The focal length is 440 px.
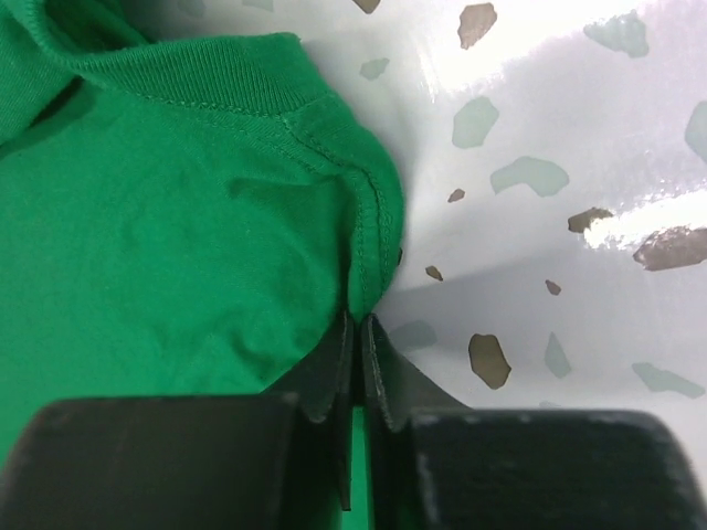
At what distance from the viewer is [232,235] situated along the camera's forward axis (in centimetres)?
15.3

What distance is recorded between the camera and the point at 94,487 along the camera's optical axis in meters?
0.030

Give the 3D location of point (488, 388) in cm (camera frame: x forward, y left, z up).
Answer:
(14.4, -4.2, -3.9)

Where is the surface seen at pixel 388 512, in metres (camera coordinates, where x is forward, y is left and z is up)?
(0.060, -0.004, -0.034)

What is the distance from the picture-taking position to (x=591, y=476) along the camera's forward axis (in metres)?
0.030

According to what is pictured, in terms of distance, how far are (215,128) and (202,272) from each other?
0.181 feet

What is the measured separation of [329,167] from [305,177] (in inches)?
0.44

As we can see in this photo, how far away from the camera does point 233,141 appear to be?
136 mm

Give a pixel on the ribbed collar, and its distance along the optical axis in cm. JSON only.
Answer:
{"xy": [188, 72], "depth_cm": 11.0}

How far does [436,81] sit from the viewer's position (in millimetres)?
115

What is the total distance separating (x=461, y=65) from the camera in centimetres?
11.1

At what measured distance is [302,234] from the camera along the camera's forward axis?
0.464ft

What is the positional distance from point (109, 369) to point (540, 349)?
0.192 metres

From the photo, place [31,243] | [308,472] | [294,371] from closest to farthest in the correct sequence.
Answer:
[308,472] → [294,371] → [31,243]

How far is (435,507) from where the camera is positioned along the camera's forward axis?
1.15 inches

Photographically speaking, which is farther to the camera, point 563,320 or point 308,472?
point 563,320

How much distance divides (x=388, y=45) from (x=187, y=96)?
0.055 meters

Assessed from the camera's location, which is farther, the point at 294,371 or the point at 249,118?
the point at 249,118
